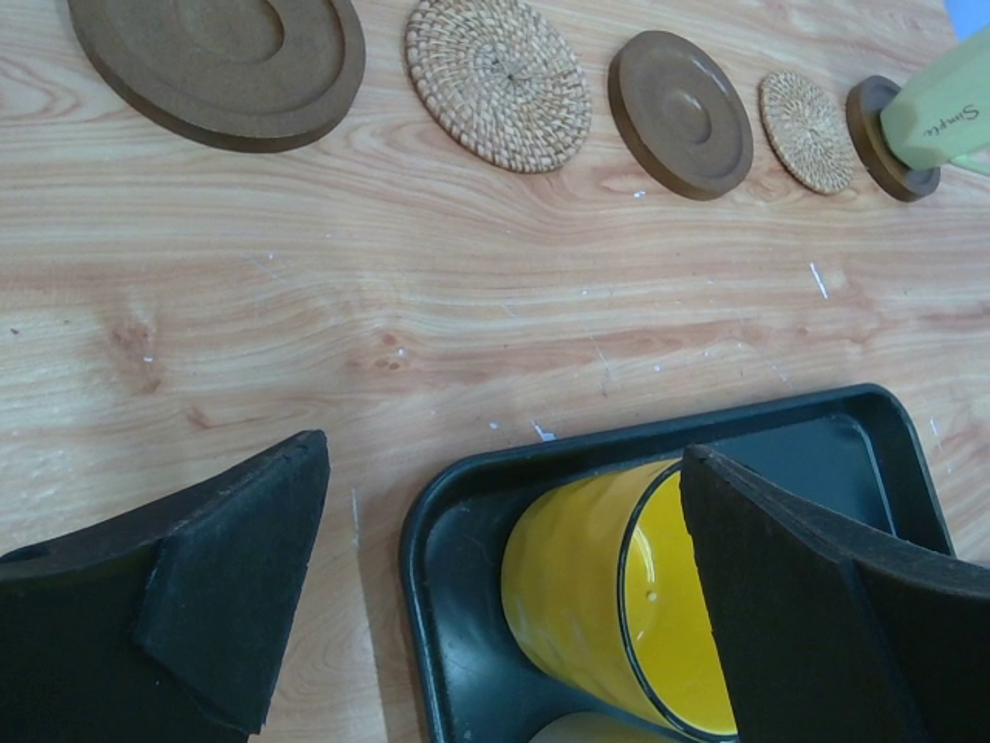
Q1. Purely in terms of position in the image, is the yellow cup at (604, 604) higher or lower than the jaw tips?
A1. lower

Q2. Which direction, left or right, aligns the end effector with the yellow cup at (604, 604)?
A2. right

